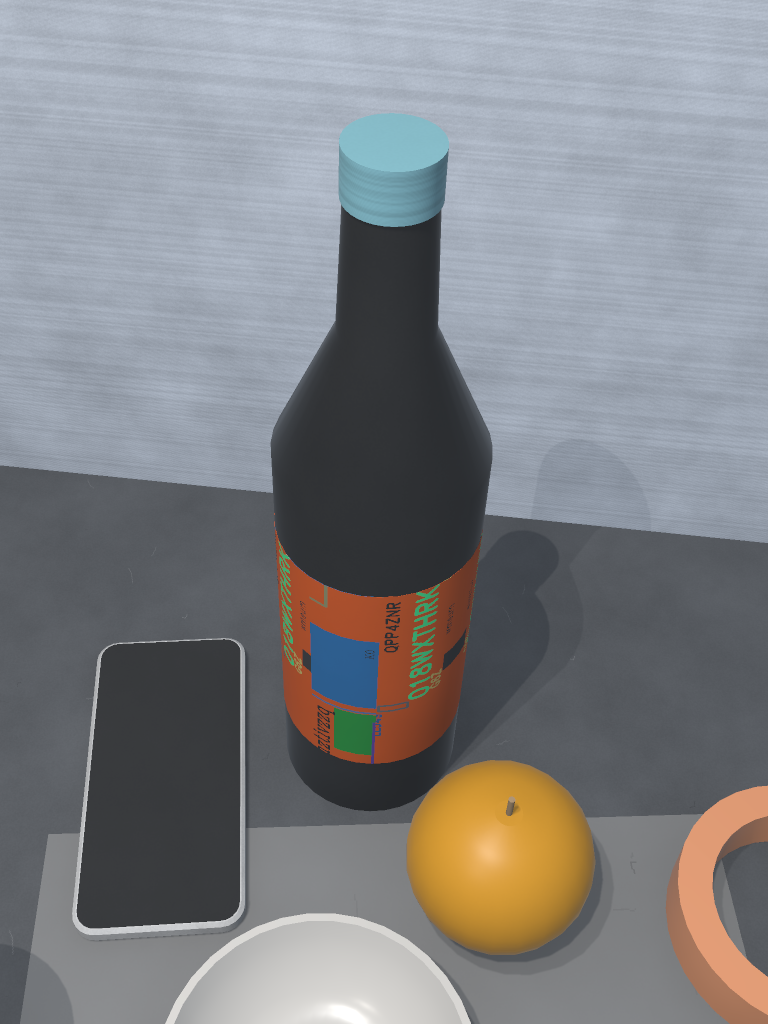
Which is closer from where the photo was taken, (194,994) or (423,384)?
(423,384)

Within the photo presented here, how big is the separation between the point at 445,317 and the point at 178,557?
188 mm

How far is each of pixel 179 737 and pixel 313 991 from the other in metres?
0.128

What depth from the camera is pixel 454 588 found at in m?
0.427

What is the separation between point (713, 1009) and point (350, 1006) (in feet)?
0.465

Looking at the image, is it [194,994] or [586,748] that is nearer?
[194,994]

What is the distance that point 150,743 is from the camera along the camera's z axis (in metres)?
0.533

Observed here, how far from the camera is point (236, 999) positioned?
1.488ft

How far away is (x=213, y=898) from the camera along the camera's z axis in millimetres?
486

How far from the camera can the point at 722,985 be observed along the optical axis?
1.495 feet

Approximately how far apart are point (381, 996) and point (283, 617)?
149 mm

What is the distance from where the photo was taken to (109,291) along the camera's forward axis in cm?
64.8

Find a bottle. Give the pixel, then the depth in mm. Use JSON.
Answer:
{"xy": [379, 493], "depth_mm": 381}

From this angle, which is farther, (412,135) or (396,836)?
(396,836)

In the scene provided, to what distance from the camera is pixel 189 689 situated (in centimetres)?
55.3

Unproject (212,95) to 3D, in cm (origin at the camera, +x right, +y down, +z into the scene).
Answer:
(-7.9, -19.3, 55.7)

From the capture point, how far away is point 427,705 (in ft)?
1.555

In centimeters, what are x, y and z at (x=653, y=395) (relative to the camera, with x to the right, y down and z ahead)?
(14.8, -6.4, 66.0)
